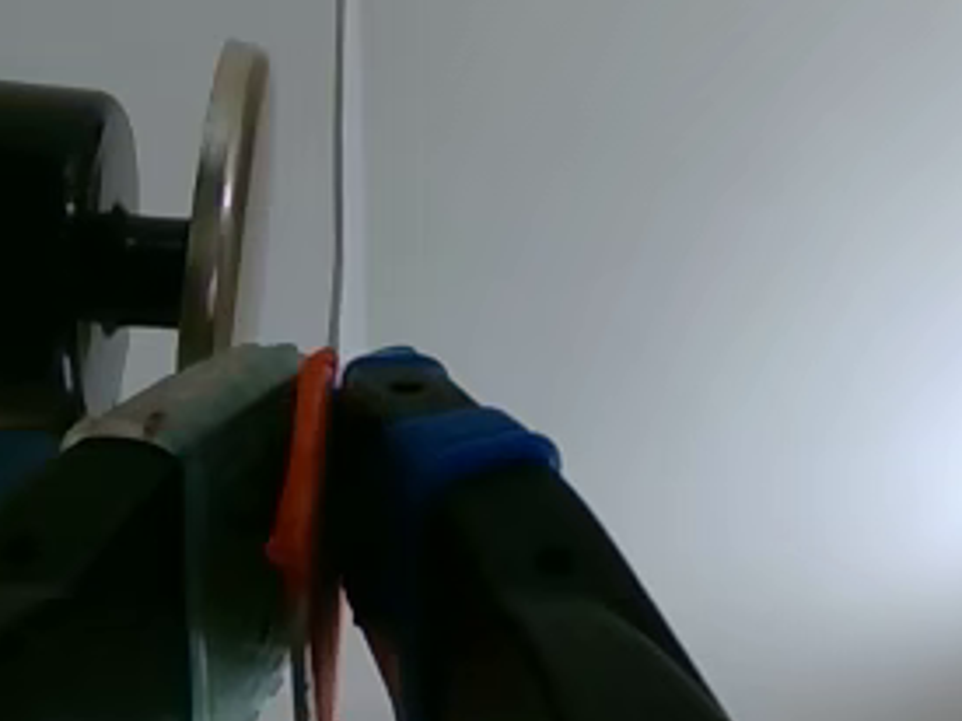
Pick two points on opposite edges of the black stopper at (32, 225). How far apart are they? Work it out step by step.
Real size ≈ 3.3 cm
Edge pixels: (27, 86), (40, 429)
Size in pixels = √((40 - 27)² + (429 - 86)²) = 343 px
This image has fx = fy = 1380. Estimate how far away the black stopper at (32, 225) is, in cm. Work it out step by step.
Distance from the camera = focal length × real size / size in pixels = 1380 × 3.3 / 343 = 13.3 cm
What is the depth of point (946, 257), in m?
1.47
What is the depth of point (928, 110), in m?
1.29
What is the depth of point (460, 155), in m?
1.35
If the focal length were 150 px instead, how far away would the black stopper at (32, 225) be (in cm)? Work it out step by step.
Distance from the camera = focal length × real size / size in pixels = 150 × 3.3 / 343 = 1.4 cm
